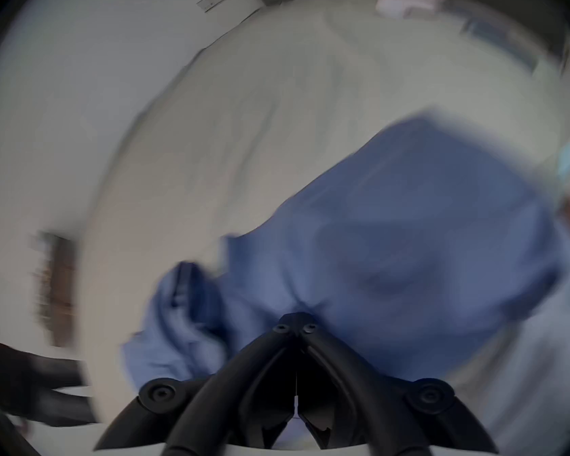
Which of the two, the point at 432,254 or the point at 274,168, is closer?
the point at 432,254

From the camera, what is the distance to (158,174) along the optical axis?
25.8cm

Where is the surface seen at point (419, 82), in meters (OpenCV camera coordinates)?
(0.186, -0.207, 0.176)

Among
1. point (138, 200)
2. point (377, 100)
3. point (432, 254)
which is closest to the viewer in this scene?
point (432, 254)

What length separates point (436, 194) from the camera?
0.136 metres

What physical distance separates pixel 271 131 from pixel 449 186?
0.199 meters

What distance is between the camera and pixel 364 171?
0.521 ft

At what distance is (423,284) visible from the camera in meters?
0.123

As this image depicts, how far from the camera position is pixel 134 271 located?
0.201 m

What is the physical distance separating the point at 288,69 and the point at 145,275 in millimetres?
380

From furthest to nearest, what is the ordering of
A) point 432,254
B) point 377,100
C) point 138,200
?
point 138,200 > point 377,100 > point 432,254

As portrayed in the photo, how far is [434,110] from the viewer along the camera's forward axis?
0.510 feet

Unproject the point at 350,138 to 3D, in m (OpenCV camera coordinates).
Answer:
(0.065, -0.090, 0.174)

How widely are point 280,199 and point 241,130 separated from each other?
126 millimetres

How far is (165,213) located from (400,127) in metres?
0.292

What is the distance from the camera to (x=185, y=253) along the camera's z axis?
184mm

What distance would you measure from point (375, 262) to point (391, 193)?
6.1cm

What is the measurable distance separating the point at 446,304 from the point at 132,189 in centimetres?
44.8

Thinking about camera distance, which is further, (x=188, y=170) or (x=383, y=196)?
(x=188, y=170)

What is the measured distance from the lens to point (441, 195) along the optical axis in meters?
0.133

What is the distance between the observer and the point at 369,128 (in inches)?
6.74

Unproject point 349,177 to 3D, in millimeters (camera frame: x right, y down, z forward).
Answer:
(57, -45, 161)
